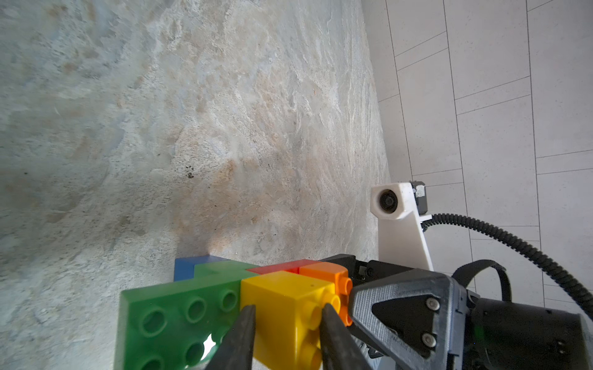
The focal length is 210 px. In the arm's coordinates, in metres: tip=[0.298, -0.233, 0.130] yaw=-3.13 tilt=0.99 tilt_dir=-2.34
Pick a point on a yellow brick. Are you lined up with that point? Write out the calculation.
Yellow brick: pixel (289, 297)
Where the gripper would land, going straight down: (184, 275)
Offset right in the picture ~ -0.013 m, after correcting for the viewing angle (in raw pixels, the point is right of the landing spot)
Offset up in the picture ~ 0.010 m, after correcting for the viewing angle (in raw pixels, the point is below the landing spot)
Picture right, in the arm's axes = (cos(yaw), sin(yaw)) = (cos(-3.13), sin(-3.13)) = (-1.000, -0.012)
Picture up, in the arm's axes = (-sin(yaw), cos(yaw)) = (0.012, -1.000)
Move = offset right * picture right + offset up * picture up = -0.013 * (-1.000, -0.012) + 0.010 * (0.012, -1.000) = (0.013, -0.010) m
Target = tip + move = (0.298, -0.233) + (0.013, -0.010) = (0.311, -0.243) m
Length of the move = sqrt(0.013**2 + (-0.010)**2) = 0.016 m
Lined up (within 0.02 m)? 0.016 < 0.02, so yes
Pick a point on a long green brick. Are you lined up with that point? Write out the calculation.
Long green brick: pixel (171, 315)
Where the gripper would land, going straight down: (184, 275)
Offset right in the picture ~ -0.043 m
Offset up in the picture ~ 0.004 m
Picture right, in the arm's axes = (cos(yaw), sin(yaw)) = (cos(-3.13), sin(-3.13)) = (-1.000, -0.012)
Picture up, in the arm's axes = (-sin(yaw), cos(yaw)) = (0.012, -1.000)
Move = offset right * picture right + offset up * picture up = -0.043 * (-1.000, -0.012) + 0.004 * (0.012, -1.000) = (0.043, -0.003) m
Target = tip + move = (0.298, -0.233) + (0.043, -0.003) = (0.341, -0.236) m
Length of the move = sqrt(0.043**2 + (-0.003)**2) = 0.043 m
Lined up (within 0.02 m)? 0.043 >= 0.02, so no
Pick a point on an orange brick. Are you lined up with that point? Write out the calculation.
Orange brick: pixel (328, 271)
Where the gripper would land, going straight down: (184, 275)
Offset right in the picture ~ 0.031 m
Offset up in the picture ~ 0.013 m
Picture right, in the arm's axes = (cos(yaw), sin(yaw)) = (cos(-3.13), sin(-3.13)) = (-1.000, -0.012)
Picture up, in the arm's axes = (-sin(yaw), cos(yaw)) = (0.012, -1.000)
Move = offset right * picture right + offset up * picture up = 0.031 * (-1.000, -0.012) + 0.013 * (0.012, -1.000) = (-0.031, -0.013) m
Target = tip + move = (0.298, -0.233) + (-0.031, -0.013) = (0.267, -0.246) m
Length of the move = sqrt((-0.031)**2 + (-0.013)**2) = 0.034 m
Lined up (within 0.02 m)? 0.034 >= 0.02, so no
